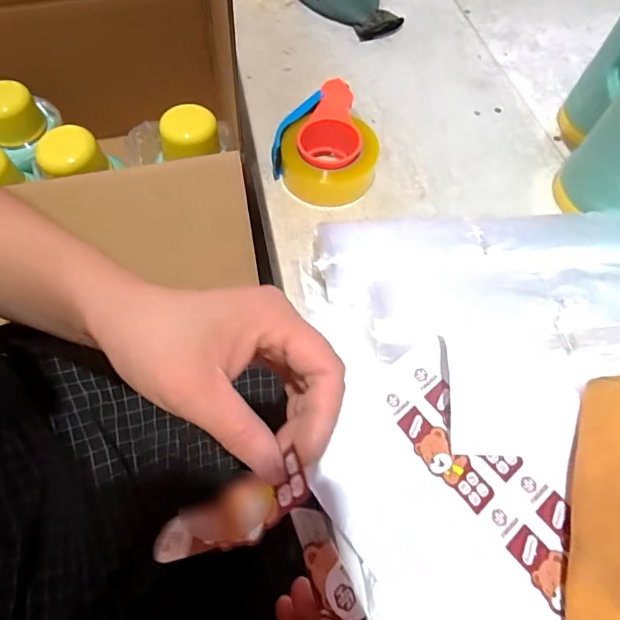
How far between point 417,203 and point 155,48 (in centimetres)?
59.3

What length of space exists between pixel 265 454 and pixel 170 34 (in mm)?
832

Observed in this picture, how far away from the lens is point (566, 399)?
17.09 inches

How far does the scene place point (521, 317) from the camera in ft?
1.455

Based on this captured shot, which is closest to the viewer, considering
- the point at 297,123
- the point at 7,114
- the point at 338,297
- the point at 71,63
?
the point at 338,297

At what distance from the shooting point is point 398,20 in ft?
2.457

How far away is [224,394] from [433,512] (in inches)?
9.90

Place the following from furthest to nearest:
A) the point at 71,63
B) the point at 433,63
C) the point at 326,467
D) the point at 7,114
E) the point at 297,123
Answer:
the point at 71,63, the point at 433,63, the point at 7,114, the point at 297,123, the point at 326,467

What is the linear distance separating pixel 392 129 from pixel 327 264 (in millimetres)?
278

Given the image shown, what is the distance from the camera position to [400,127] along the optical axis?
0.650 metres

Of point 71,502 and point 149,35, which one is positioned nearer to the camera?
point 71,502

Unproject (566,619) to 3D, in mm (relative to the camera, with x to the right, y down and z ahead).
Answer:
(173, 210, 371)

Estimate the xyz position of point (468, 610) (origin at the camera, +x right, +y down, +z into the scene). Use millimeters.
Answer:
(112, 216, 384)

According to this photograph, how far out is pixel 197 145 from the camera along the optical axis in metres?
0.592

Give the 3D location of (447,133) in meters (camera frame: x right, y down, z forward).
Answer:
(0.188, -0.247, 0.649)

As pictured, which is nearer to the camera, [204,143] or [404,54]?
[204,143]

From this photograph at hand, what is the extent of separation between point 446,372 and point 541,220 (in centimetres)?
22.2

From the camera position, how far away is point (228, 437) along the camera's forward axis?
0.726ft

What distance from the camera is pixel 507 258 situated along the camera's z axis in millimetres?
488

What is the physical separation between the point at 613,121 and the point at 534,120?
0.587 feet

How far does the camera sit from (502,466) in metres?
0.414

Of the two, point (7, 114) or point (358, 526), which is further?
point (7, 114)

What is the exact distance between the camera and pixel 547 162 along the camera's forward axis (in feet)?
2.107
